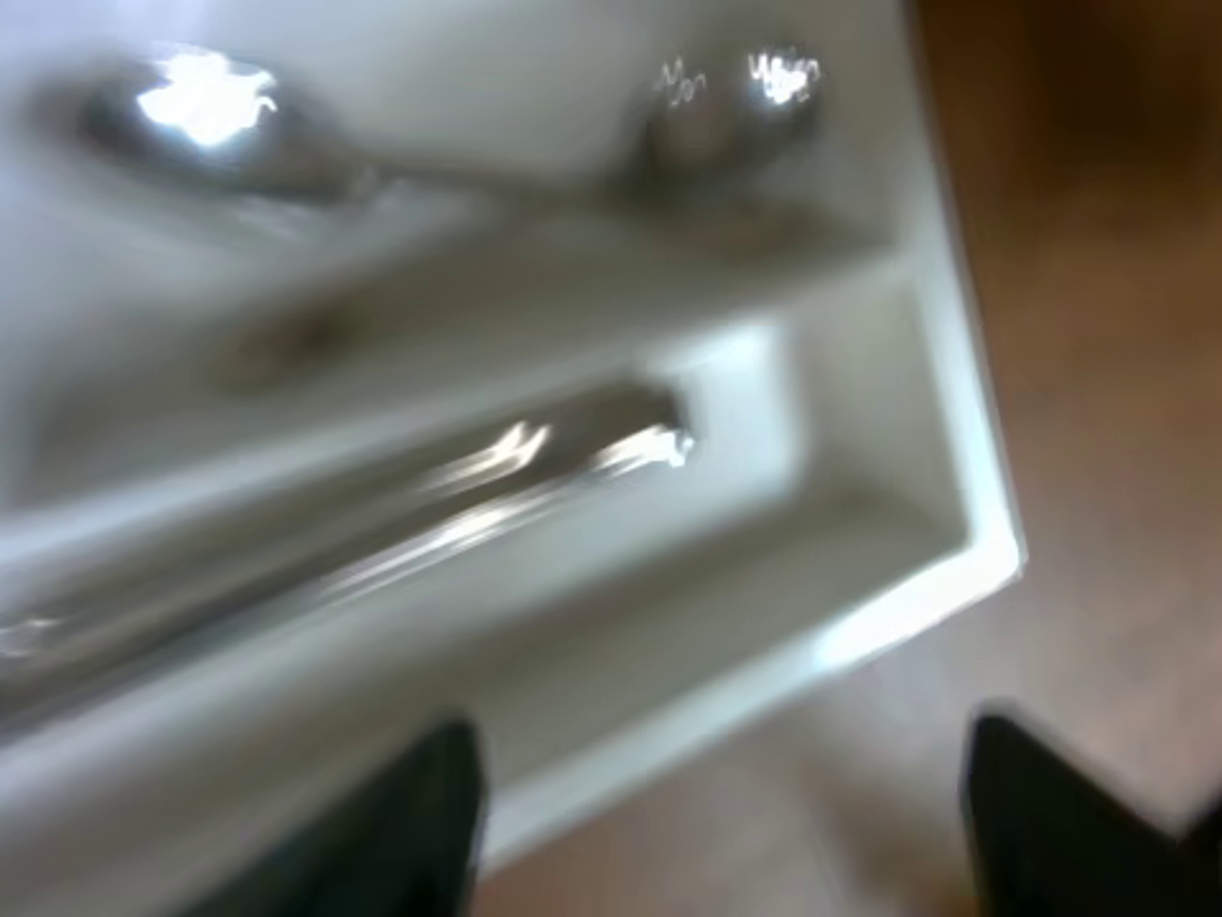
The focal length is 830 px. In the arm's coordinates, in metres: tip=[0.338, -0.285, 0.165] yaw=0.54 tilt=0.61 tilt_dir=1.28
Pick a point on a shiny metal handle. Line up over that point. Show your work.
Shiny metal handle: at (347, 536)
Spot straight below the gripper: (462, 539)
Offset right in the image ≈ -0.031 m
Offset up in the image ≈ 0.002 m
Image right, in the arm's axes = (cos(yaw), sin(yaw)) = (cos(0.54), sin(0.54)) = (0.858, 0.514)
Image up, in the arm's axes = (-sin(yaw), cos(yaw)) = (-0.514, 0.858)
Move = offset right × image right + offset up × image up = -0.031 × (0.858, 0.514) + 0.002 × (-0.514, 0.858) = (-0.028, -0.014) m
New position = tip + move = (0.338, -0.285) + (-0.028, -0.014) = (0.310, -0.299) m
Length of the move = √((-0.028)² + (-0.014)²) = 0.031 m
Lined up already (within 0.02 m)? 0.031 ≥ 0.02, so no
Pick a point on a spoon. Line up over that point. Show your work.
Spoon: at (187, 113)
Spot straight below the gripper: (462, 539)
Offset right in the image ≈ -0.066 m
Offset up in the image ≈ 0.108 m
Image right, in the arm's axes = (cos(yaw), sin(yaw)) = (cos(0.54), sin(0.54)) = (0.858, 0.514)
Image up, in the arm's axes = (-sin(yaw), cos(yaw)) = (-0.514, 0.858)
Move = offset right × image right + offset up × image up = -0.066 × (0.858, 0.514) + 0.108 × (-0.514, 0.858) = (-0.112, 0.059) m
New position = tip + move = (0.338, -0.285) + (-0.112, 0.059) = (0.226, -0.226) m
Length of the move = √((-0.112)² + 0.059²) = 0.127 m
Lined up already (within 0.02 m)? 0.127 ≥ 0.02, so no
